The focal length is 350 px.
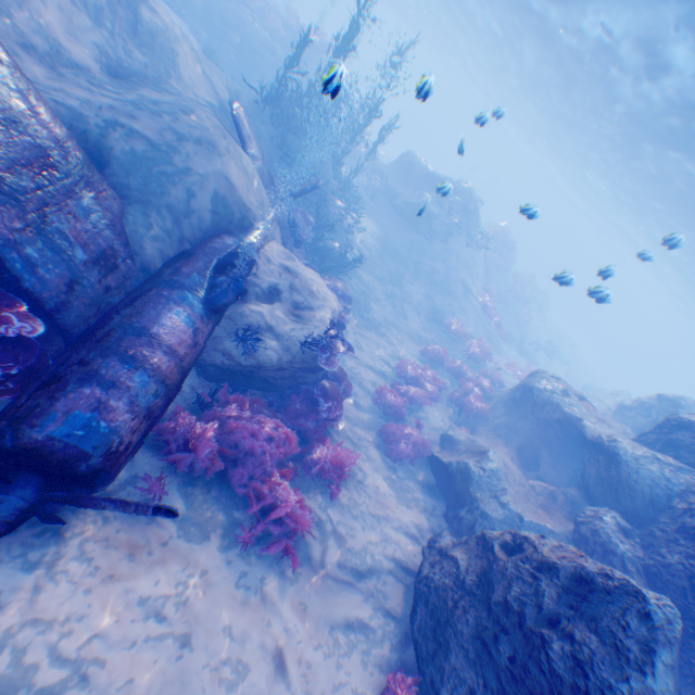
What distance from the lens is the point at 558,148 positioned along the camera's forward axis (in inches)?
1421

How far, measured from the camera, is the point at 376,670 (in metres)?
5.50

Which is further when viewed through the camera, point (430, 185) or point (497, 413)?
point (430, 185)

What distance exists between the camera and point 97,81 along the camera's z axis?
718 centimetres

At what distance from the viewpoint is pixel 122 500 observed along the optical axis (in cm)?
381

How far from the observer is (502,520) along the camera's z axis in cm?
803

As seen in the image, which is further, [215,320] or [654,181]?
[654,181]

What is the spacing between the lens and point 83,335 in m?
5.02

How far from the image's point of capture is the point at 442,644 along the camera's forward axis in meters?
5.35

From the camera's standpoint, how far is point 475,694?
4.86 m

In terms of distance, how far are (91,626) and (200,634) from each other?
1.31 metres

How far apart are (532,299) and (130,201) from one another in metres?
37.5

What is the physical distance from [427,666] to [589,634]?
246 cm

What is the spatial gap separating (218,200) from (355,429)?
7060 mm

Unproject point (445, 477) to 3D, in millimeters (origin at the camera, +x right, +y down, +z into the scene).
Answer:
(2780, 3670, 9828)

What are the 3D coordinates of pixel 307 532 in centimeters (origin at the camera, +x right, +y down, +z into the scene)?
(-76, 354, 664)

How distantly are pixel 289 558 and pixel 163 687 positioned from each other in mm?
2214

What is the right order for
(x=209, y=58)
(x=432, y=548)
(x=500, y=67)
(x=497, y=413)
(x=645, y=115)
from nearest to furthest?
(x=432, y=548)
(x=497, y=413)
(x=209, y=58)
(x=645, y=115)
(x=500, y=67)

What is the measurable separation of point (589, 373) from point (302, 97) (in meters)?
46.1

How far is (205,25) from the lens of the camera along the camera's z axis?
19.0m

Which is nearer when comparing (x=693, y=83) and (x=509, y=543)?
(x=509, y=543)

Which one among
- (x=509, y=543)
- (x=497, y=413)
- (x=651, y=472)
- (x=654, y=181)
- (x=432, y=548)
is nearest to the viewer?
(x=509, y=543)

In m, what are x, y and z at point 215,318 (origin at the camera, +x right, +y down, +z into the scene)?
(-2.37, -0.52, 6.25)
